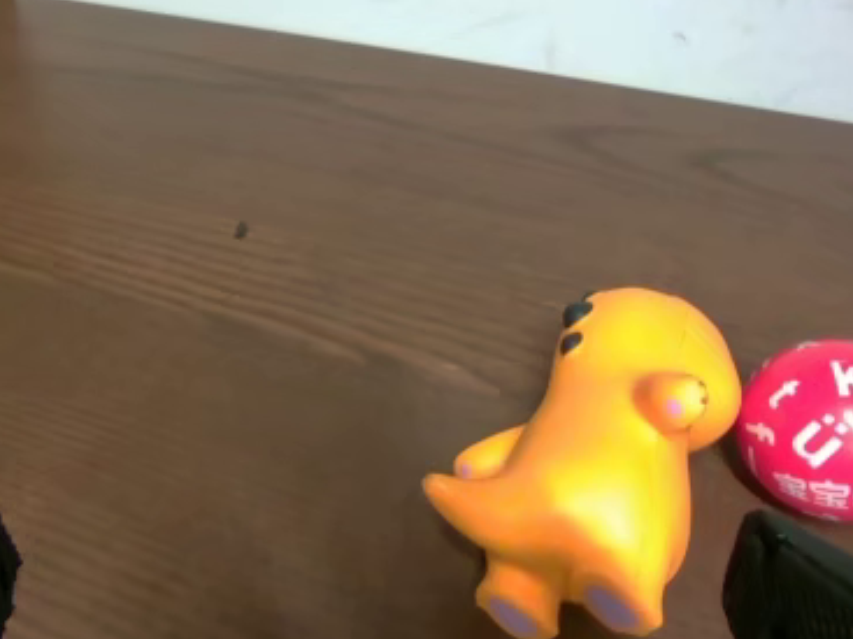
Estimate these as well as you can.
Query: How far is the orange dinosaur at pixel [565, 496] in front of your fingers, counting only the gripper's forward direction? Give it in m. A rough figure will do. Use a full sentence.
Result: The gripper's remaining advance to be level with the orange dinosaur at pixel [565, 496] is 0.09m.
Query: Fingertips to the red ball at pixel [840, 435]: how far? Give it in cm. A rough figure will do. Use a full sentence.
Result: The Euclidean distance from the gripper fingertips to the red ball at pixel [840, 435] is 22cm.
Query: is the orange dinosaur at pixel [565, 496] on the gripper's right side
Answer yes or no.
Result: yes
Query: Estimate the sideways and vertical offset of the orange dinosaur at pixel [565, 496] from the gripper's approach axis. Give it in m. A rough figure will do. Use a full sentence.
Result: To line the gripper up with the orange dinosaur at pixel [565, 496] in its own frame, it should move 0.06m to the right and 0.07m down.
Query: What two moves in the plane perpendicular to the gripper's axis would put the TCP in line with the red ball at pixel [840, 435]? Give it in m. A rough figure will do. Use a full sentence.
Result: The alignment correction needed for the red ball at pixel [840, 435] in gripper coordinates is 0.16m to the right and 0.08m down.
